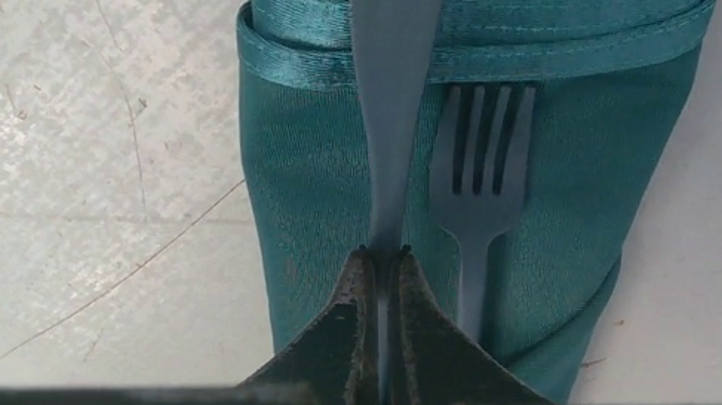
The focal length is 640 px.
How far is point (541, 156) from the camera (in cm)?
14.5
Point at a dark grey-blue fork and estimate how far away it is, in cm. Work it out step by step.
Pixel: (479, 160)
Edges: (430, 207), (519, 215)
Size in pixels = √((519 - 430)² + (215 - 207)²) = 89 px
Actual size ≈ 2.1 cm
Distance from the camera = focal length × actual size / size in pixels = 640 × 2.1 / 89 = 15.1 cm
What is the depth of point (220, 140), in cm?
17.3
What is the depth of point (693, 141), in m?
0.155
